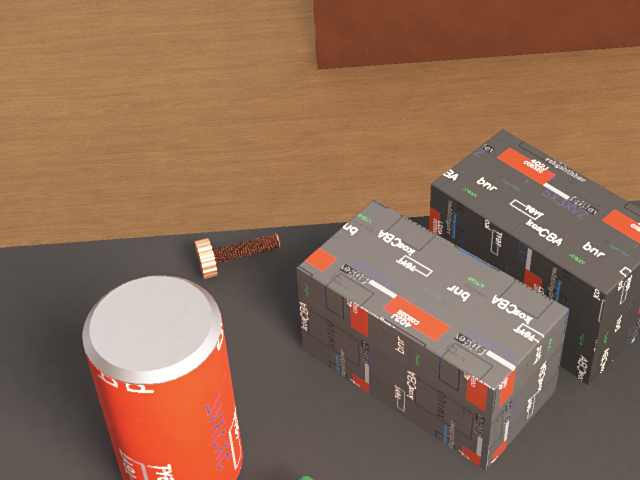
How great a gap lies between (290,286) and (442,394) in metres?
0.149

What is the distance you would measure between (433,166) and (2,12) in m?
0.999

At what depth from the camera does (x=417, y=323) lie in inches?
24.65

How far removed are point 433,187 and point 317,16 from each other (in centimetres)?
161.1

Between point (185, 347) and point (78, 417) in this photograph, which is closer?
point (185, 347)

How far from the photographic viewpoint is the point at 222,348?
578 millimetres

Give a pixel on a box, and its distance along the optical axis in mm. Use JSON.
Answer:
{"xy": [431, 331], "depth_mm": 622}

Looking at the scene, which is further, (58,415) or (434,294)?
(58,415)

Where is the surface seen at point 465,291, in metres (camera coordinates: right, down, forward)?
(0.077, 0.027, 0.640)

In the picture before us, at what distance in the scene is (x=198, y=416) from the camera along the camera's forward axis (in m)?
0.582

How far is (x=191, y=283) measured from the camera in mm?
589

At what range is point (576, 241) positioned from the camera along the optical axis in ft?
2.142

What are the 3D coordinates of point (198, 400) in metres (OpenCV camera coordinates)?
(-0.058, 0.076, 0.574)

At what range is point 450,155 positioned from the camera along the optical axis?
7.106 feet

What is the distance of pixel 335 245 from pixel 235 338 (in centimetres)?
9.6

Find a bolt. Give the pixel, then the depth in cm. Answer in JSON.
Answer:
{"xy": [230, 252], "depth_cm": 74.7}

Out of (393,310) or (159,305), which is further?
(393,310)

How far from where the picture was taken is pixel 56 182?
7.086 ft

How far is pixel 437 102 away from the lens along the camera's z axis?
2266 mm
